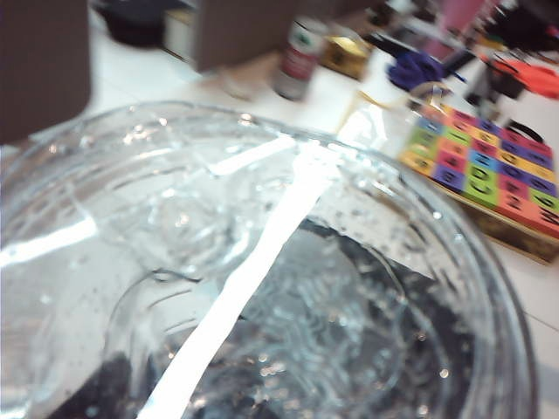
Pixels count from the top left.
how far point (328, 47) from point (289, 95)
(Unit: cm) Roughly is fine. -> ~25 cm
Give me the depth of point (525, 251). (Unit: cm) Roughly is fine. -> I'd estimate 59 cm.
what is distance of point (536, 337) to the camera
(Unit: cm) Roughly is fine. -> It's 47 cm away.
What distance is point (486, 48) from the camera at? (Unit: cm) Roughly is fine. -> Around 149 cm.
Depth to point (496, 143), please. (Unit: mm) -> Estimated at 731 mm.
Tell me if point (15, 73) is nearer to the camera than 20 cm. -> no
